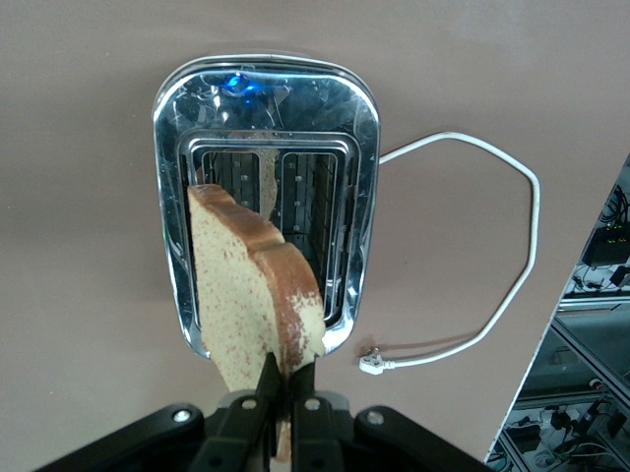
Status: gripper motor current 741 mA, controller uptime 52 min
1. How far is the spot at 535,326 from me, looking through this camera?
25.0 in
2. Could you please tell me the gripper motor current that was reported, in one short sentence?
The reported gripper motor current is 741 mA.
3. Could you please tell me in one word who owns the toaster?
Unknown
4. What is the distance between the camera and the toaster located at 265,108?
9.3 in
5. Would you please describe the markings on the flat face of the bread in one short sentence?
The pale face is dotted with small brownish speckles.
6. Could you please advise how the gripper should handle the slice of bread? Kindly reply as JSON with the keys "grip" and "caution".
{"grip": "Hold the slice lightly near its edge", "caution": "Avoid squeezing hard, as it could get crushed or torn"}
7. Would the bread located at 255,285 be more than 10 in from the camera in this shot?
No
8. What distance is there between the toaster located at 265,108 and the bread located at 255,285?
5.1 in
